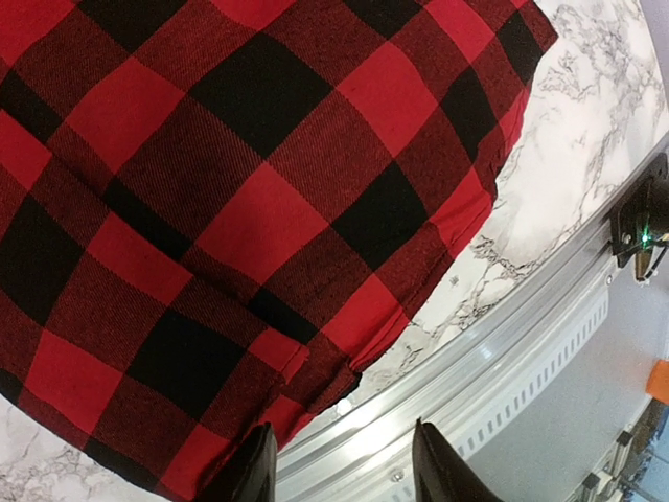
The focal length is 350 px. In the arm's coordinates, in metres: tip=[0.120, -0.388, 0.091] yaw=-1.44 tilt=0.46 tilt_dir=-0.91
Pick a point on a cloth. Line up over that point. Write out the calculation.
Cloth: at (245, 183)
Spot straight below the gripper: (288, 354)
Gap right in the image ≈ -0.015 m
Gap up in the image ≈ 0.074 m
Image right, in the arm's axes = (cos(yaw), sin(yaw)) = (cos(-1.44), sin(-1.44)) = (0.130, -0.991)
Image up, in the arm's axes = (-sin(yaw), cos(yaw)) = (0.991, 0.130)
Move = gap right × image right + gap up × image up = -0.015 × (0.130, -0.991) + 0.074 × (0.991, 0.130) = (0.071, 0.024) m
Target = tip + move = (0.120, -0.388) + (0.071, 0.024) = (0.191, -0.364) m
Distance to move = √(0.071² + 0.024²) = 0.075 m
Lined up before moving (within 0.02 m)? 0.075 ≥ 0.02, so no
